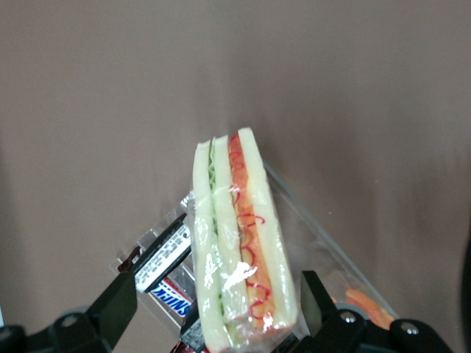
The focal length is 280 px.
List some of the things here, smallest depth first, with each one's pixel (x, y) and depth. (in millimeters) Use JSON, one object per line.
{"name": "orange food piece", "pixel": [261, 304], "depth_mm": 142}
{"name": "wrapped sandwich", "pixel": [246, 296], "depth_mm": 144}
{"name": "orange food piece", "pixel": [377, 315], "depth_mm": 214}
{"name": "clear plastic container", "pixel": [308, 245], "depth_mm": 387}

